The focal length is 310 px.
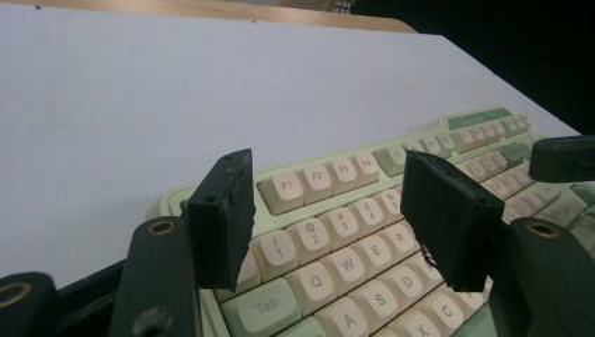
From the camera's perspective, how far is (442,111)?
0.35 m

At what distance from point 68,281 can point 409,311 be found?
14.8cm

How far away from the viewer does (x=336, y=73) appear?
0.33m

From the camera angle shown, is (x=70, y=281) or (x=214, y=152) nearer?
(x=70, y=281)

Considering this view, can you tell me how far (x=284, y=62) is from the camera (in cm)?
31.1

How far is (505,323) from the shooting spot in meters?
0.06

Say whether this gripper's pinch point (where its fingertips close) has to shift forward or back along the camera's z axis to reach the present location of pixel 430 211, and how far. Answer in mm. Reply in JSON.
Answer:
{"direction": "back", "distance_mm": 26}

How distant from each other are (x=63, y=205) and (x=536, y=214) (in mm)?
298

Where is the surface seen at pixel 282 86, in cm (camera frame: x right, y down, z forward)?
(-1.4, -7.6, 28.1)

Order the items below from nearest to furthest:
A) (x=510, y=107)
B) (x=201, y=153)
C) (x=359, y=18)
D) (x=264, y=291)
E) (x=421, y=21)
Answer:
1. (x=264, y=291)
2. (x=201, y=153)
3. (x=510, y=107)
4. (x=359, y=18)
5. (x=421, y=21)

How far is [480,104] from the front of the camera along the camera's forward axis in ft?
1.31

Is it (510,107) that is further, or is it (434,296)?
(510,107)

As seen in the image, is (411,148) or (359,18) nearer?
(411,148)

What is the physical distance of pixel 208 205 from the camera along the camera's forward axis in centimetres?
6.8

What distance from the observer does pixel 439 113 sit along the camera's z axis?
0.35 metres

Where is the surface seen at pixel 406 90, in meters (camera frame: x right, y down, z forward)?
(0.128, -0.092, 0.358)

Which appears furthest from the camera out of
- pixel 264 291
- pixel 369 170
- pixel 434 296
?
pixel 369 170

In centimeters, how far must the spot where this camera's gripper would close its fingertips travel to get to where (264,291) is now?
5.0

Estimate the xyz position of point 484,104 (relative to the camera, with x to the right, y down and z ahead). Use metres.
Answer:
(0.251, -0.086, 0.405)

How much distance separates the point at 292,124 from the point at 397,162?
93 mm

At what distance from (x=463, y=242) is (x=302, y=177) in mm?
93

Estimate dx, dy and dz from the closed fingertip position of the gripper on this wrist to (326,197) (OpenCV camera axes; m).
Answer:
(0.005, 0.013, 0.050)

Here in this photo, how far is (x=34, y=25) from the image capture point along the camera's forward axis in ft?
0.76

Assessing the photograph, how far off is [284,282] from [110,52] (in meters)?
0.23

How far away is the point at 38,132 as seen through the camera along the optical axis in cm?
16.9

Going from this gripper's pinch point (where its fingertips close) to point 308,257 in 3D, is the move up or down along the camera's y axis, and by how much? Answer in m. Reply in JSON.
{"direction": "down", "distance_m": 0.037}

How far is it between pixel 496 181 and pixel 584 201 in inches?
4.31
